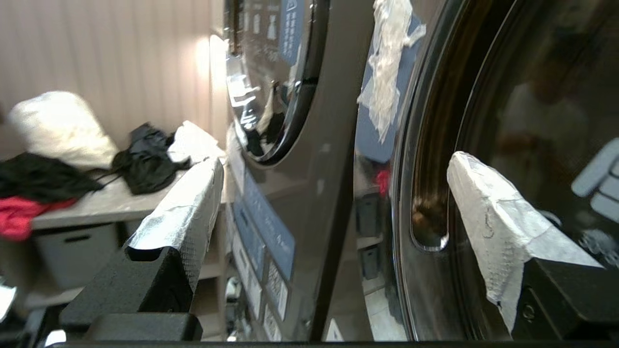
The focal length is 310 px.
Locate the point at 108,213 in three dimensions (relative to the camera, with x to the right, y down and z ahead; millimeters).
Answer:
(-695, 133, 1078)

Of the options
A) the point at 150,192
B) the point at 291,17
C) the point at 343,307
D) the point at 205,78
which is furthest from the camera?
the point at 205,78

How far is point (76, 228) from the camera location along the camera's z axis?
1.099 meters

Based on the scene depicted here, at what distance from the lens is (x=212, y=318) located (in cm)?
167.0

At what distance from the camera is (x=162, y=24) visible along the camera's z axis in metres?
1.315

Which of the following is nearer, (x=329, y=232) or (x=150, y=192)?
(x=329, y=232)

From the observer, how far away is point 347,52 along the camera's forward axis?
37.6cm

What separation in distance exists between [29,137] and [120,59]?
447mm

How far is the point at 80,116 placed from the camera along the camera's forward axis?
1.219 metres

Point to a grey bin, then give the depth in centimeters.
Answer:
(72, 251), 112.1 centimeters

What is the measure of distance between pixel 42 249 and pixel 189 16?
104.8cm

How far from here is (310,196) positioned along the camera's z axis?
468 millimetres

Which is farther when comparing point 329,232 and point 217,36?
point 217,36

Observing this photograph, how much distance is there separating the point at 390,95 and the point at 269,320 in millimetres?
643

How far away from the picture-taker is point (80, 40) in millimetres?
1224

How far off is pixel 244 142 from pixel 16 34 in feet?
3.659

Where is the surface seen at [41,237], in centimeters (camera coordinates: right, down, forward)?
(-91.4, 21.0, 106.3)

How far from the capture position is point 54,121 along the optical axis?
1.151 metres
